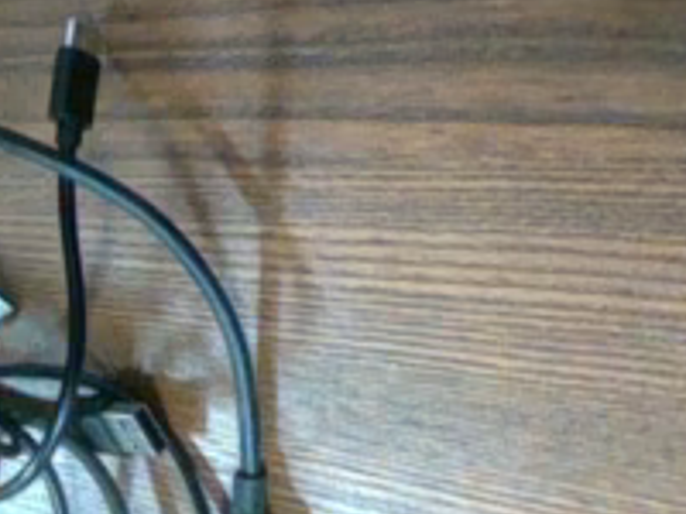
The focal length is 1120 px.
Question: closest to cam between the surface at column 228, row 135 and the surface at column 581, row 375?
Answer: surface at column 581, row 375

Question: how much farther is the surface at column 121, row 275 compared to the surface at column 560, row 385
Report lengths in mm. Just the number.
Answer: 62

Question: Which of the surface at column 125, row 56 and the surface at column 399, row 1 is at the greater distance from the camera?
Answer: surface at column 125, row 56

Question: How far off is the surface at column 228, row 135 from the surface at column 125, row 56, in mm? Just the number.
Answer: 33

